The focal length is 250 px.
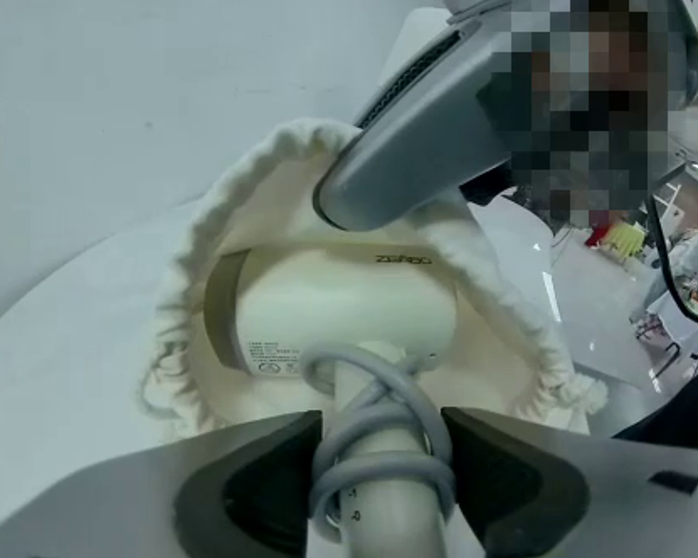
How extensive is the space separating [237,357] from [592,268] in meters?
3.453

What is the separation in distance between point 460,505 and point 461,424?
0.035m

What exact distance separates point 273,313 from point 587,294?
2732 millimetres

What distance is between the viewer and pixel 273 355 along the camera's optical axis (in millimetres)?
108

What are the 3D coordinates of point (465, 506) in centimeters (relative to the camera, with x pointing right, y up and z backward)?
(3.9, -8.0, -6.4)

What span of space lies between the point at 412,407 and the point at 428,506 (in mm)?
32

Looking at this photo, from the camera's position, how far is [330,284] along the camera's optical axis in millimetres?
106

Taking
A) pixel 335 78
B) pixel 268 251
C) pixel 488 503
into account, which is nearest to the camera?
pixel 488 503

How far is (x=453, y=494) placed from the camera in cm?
6.5

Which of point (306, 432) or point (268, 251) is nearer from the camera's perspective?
point (306, 432)

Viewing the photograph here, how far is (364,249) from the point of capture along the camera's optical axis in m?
0.113

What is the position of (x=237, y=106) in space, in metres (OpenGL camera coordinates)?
(-0.186, 0.281, -0.362)

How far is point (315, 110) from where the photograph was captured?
0.529 m

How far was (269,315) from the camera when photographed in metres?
0.106

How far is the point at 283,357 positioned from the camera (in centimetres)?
10.8

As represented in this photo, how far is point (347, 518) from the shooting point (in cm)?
6.1

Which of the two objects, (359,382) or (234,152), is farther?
(234,152)
